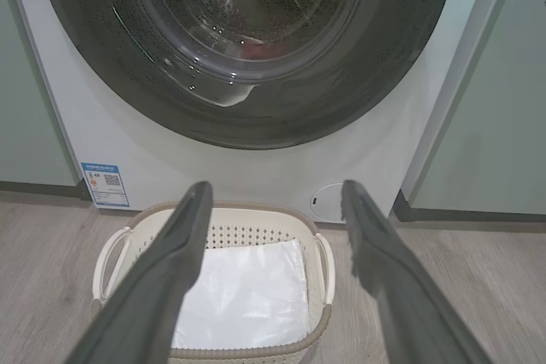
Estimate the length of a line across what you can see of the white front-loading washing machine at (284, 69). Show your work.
Actual size ≈ 61.1 cm
Edges: (43, 69), (447, 69)
Size in the image = 447 − 43 = 404 px
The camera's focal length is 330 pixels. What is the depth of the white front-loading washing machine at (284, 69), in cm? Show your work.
Depth = focal length × actual size ÷ size in the image = 330 × 61.1 ÷ 404 = 49.9 cm
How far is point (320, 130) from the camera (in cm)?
50.9
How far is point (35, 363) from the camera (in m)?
0.476
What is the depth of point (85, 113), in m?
0.545
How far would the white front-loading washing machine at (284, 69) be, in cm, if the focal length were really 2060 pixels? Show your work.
Depth = focal length × actual size ÷ size in the image = 2060 × 61.1 ÷ 404 = 311.5 cm
